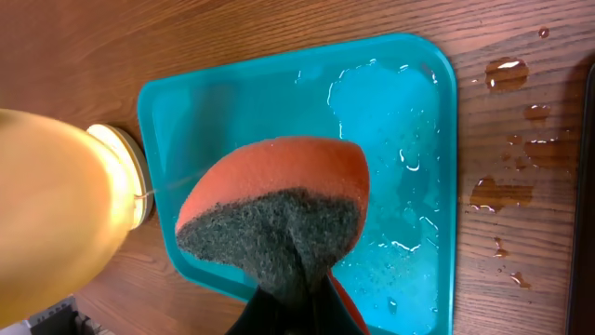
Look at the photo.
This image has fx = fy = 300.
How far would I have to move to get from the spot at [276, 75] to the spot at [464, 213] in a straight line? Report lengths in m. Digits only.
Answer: 0.216
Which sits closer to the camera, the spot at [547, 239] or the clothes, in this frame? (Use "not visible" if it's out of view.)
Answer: not visible
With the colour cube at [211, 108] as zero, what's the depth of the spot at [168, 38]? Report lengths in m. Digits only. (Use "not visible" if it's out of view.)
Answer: not visible
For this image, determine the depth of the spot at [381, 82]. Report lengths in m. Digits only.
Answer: 0.257
